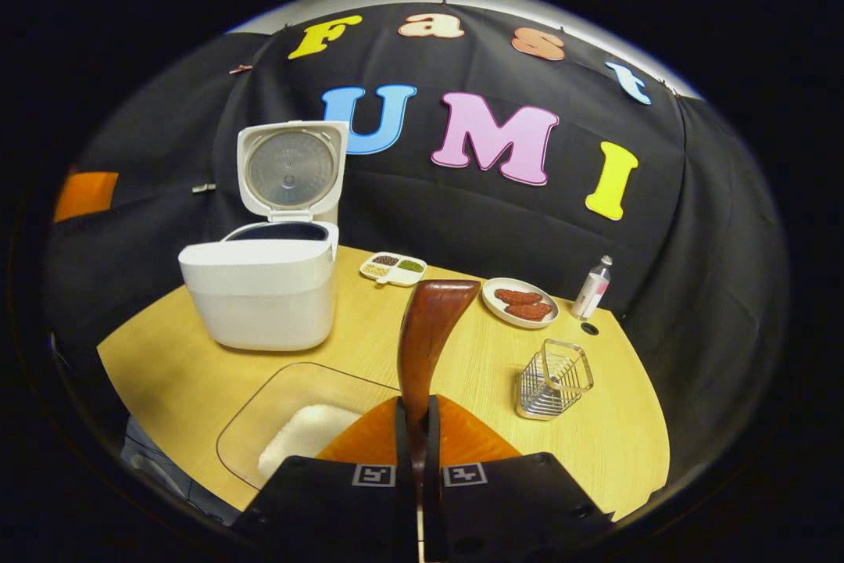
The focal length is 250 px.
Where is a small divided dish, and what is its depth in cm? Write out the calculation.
Pixel: (392, 268)
Endpoints: (361, 266), (424, 273)
Apparent size = √((424 − 361)² + (273 − 266)²) = 63 px
Real size ≈ 16.6 cm
Distance from the camera = focal length × real size / apparent size = 250 × 16.6 / 63 = 65.9 cm
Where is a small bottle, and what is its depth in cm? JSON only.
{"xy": [591, 288], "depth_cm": 50.4}
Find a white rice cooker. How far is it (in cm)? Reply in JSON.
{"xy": [262, 293], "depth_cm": 26.1}
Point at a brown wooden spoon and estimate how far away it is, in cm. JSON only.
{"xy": [426, 336], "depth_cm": 10.0}
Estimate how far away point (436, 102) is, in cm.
55.3
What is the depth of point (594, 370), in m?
0.372
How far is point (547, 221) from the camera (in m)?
0.675
